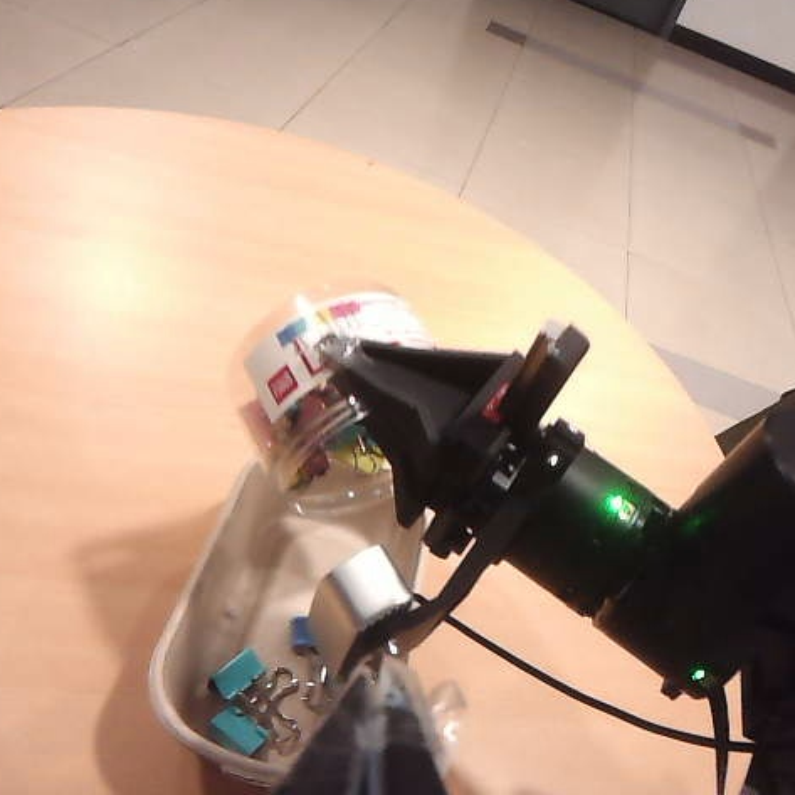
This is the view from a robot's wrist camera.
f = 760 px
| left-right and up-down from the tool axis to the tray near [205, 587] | Left by 11.6 cm and down by 19.8 cm |
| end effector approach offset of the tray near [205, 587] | 23.0 cm |
